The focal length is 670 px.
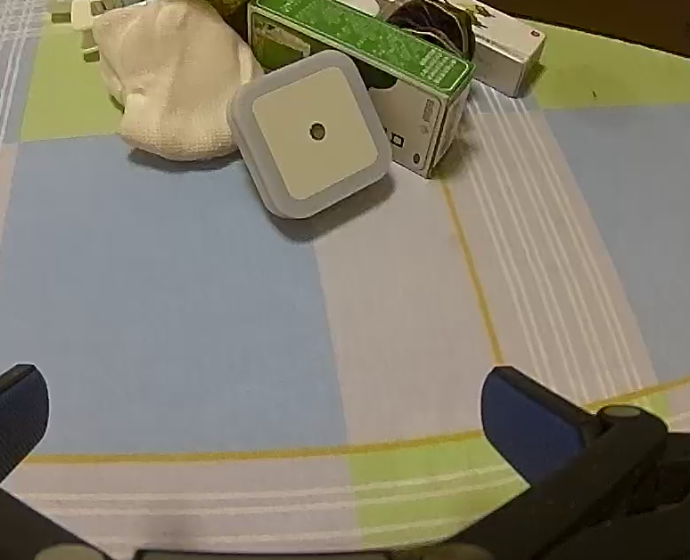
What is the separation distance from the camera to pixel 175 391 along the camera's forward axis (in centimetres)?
26.1

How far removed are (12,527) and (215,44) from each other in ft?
0.928

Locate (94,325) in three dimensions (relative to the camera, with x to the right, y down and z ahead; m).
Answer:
(-0.107, 0.021, 0.271)

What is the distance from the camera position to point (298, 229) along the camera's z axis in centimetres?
30.8

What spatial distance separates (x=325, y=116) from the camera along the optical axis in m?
0.291

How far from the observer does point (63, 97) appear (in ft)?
1.115

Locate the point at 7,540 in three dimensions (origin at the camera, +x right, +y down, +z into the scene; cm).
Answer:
(-3.5, 2.9, 6.2)

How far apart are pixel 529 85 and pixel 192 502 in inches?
11.70

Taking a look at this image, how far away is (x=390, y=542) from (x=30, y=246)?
8.14 inches

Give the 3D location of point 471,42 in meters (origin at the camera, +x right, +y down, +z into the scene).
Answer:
(0.069, -0.124, 0.333)

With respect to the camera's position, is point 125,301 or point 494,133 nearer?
point 125,301

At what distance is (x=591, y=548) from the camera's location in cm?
6.4

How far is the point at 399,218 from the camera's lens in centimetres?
31.7

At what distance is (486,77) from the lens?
0.370 metres

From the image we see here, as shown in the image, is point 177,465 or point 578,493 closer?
point 578,493

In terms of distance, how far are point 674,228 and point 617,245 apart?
0.042 meters

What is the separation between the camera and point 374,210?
12.53 inches

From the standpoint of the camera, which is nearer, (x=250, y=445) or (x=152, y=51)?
(x=250, y=445)

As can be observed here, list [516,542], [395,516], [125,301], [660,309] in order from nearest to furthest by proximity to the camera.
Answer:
1. [516,542]
2. [395,516]
3. [125,301]
4. [660,309]

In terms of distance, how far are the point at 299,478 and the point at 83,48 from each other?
0.279 meters

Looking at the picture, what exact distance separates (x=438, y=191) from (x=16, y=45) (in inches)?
10.70

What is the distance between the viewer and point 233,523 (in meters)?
0.237

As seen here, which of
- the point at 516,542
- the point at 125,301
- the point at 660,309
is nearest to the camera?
the point at 516,542
